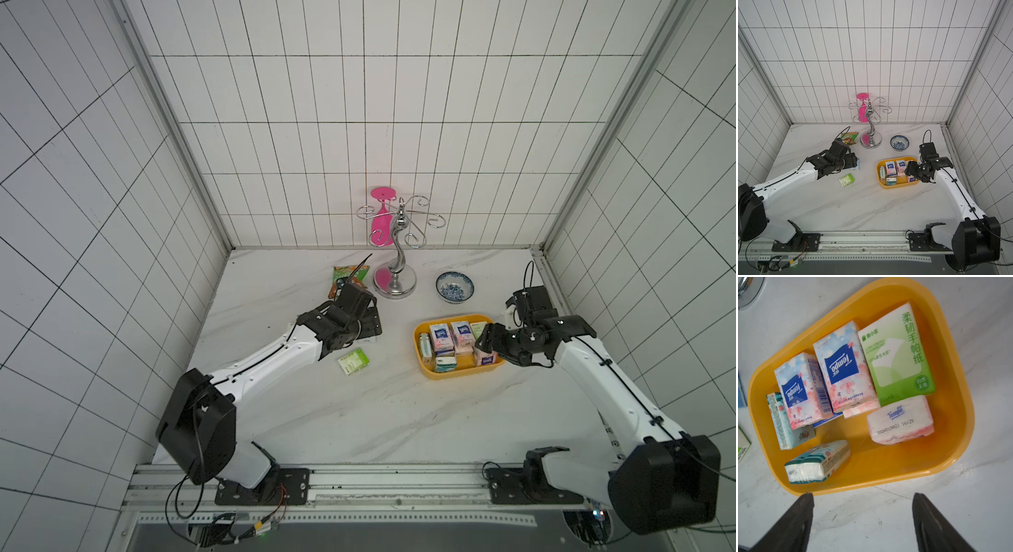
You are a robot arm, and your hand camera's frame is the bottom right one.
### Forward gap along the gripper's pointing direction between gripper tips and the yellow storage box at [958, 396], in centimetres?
5.8 cm in the pointing direction.

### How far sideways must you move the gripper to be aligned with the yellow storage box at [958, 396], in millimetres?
Around 77 mm to the right.

